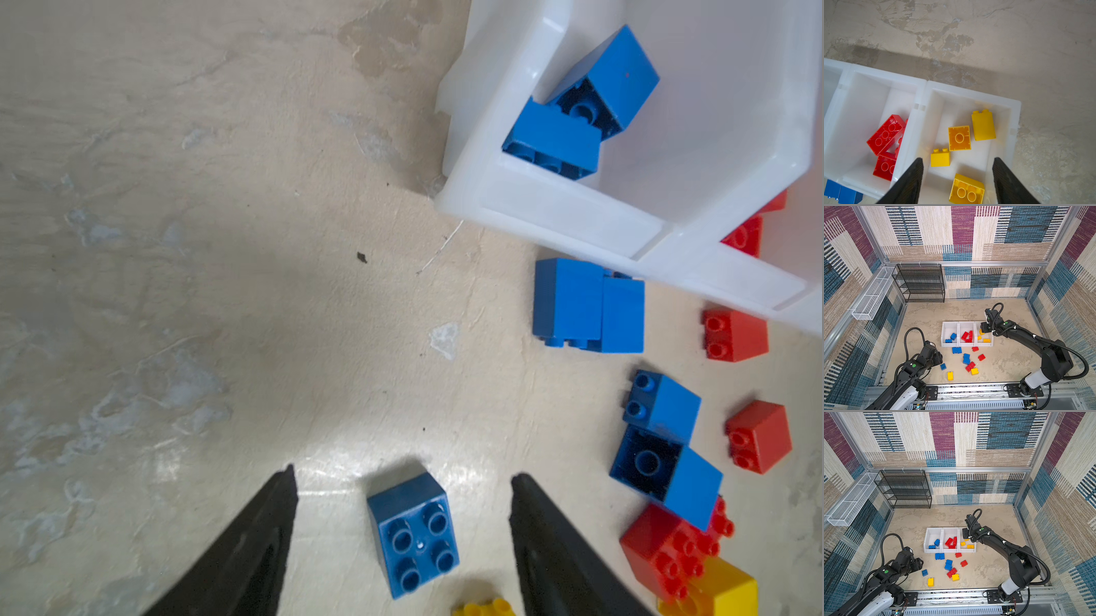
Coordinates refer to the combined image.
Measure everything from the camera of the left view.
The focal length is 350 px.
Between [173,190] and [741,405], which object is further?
[741,405]

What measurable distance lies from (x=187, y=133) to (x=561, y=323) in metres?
0.183

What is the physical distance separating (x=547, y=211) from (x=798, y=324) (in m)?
0.200

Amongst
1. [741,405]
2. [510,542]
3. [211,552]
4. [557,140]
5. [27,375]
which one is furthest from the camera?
[741,405]

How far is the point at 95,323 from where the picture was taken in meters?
0.122

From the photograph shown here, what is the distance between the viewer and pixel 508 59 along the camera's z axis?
10.4 centimetres

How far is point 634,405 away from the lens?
20.7 cm

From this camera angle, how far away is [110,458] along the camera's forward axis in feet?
0.407

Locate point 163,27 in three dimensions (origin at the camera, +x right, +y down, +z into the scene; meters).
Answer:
(-0.095, -0.101, 0.129)

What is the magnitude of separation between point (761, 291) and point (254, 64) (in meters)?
0.277

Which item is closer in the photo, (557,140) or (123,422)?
(123,422)

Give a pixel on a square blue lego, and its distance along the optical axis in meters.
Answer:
(416,535), 0.144 meters

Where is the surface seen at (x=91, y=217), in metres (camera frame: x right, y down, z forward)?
(-0.115, -0.031, 0.122)

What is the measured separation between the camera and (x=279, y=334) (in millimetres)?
144

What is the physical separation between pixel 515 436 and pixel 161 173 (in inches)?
7.66

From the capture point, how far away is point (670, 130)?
0.169 m

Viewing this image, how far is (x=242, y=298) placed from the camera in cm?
13.9

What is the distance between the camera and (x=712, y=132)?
0.499 feet
